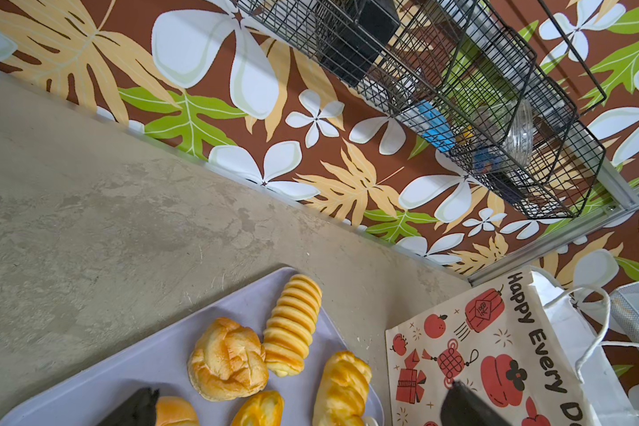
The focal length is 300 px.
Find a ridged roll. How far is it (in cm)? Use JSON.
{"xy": [292, 321], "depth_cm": 41.0}
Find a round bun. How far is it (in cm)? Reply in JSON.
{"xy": [227, 370], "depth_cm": 32.2}
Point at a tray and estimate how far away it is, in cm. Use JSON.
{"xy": [47, 422], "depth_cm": 25.5}
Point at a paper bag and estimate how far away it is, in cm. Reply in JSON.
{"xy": [484, 341], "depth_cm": 40.3}
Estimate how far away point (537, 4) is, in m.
0.386
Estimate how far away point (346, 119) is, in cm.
50.5
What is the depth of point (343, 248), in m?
0.618
